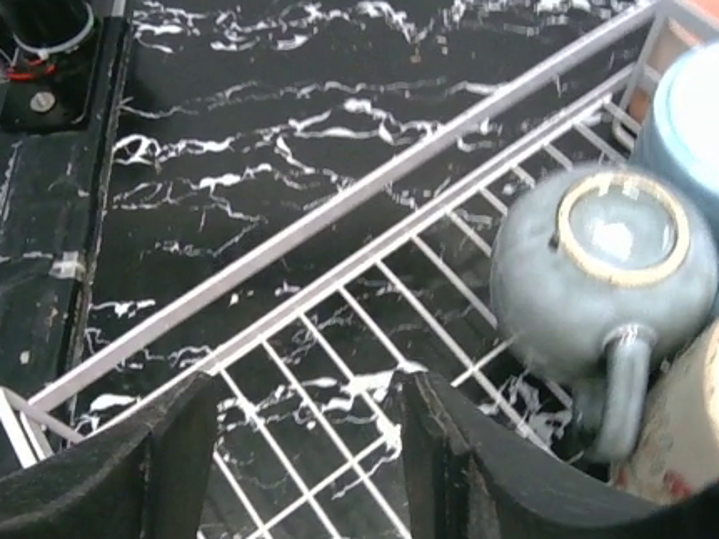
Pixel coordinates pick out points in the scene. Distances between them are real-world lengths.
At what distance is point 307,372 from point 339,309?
0.046 m

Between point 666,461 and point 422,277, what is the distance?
0.671 ft

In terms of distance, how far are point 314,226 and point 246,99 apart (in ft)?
0.743

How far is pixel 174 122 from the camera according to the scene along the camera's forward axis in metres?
0.500

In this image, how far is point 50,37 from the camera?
0.516 meters

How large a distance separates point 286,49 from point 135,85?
122 millimetres

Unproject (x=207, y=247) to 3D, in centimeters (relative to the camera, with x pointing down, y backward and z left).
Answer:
(-1.4, -44.1, 10.2)

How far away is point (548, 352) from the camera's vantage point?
0.938 feet

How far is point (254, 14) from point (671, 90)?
36.1 cm

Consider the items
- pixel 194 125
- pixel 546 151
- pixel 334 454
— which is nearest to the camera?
pixel 334 454

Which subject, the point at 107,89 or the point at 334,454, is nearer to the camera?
the point at 334,454

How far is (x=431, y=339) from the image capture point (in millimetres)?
397

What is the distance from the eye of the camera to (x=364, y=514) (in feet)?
1.136

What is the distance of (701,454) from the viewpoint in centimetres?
21.6

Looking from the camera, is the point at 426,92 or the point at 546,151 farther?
the point at 426,92

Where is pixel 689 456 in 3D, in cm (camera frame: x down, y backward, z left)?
(6.4, -22.2, -11.3)

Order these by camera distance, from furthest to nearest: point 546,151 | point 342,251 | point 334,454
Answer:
point 546,151 > point 342,251 > point 334,454

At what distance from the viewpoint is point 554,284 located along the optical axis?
27.0 centimetres

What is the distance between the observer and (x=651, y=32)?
1.291 feet

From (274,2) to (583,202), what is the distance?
0.380 m

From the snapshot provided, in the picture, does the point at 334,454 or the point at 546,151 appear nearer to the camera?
the point at 334,454

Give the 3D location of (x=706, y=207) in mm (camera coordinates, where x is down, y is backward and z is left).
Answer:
(-27, -295, -154)

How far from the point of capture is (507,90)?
347mm
